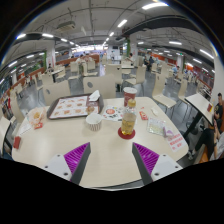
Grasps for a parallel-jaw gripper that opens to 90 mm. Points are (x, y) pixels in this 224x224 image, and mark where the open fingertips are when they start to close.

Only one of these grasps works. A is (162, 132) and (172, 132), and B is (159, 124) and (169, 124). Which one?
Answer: A

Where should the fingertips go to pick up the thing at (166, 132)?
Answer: [[163, 136], [174, 135]]

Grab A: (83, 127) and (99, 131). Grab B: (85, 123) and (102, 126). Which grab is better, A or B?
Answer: B

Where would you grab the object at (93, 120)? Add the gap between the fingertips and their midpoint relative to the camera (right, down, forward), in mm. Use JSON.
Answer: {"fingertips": [[86, 124], [103, 121]], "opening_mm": 90, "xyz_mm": [-92, 59, 444]}

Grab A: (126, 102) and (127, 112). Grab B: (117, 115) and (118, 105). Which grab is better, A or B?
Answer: A

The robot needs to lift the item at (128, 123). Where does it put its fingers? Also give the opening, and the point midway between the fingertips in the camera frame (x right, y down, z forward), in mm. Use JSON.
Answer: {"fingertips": [[122, 109], [139, 107]], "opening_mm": 72, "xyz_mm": [73, -13, 333]}

